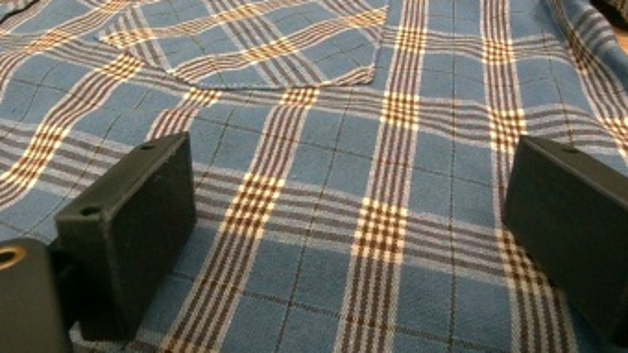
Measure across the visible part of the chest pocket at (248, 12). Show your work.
True size ≈ 11.1 cm
Opposite edges: (126, 12), (385, 12)
Apparent size = 385 − 126 = 259 px
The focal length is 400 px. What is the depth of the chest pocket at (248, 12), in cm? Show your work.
Distance from the camera = focal length × true size / apparent size = 400 × 11.1 / 259 = 17.1 cm
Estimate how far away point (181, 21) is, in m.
0.166
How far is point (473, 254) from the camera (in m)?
0.091
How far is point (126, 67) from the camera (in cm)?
14.2
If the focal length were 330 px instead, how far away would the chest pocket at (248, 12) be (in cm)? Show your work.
Distance from the camera = focal length × true size / apparent size = 330 × 11.1 / 259 = 14.1 cm
